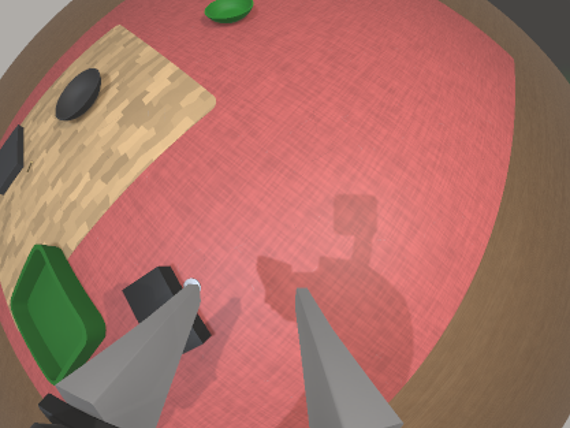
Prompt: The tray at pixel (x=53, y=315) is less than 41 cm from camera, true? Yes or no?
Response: yes

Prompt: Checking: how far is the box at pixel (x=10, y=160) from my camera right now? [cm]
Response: 23.2 cm

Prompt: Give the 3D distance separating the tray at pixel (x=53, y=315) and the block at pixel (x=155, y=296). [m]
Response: 0.212 m

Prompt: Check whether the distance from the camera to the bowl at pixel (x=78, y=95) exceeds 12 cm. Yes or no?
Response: yes

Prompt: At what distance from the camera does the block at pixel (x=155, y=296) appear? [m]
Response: 0.193 m

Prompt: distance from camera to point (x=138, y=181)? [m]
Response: 0.244 m

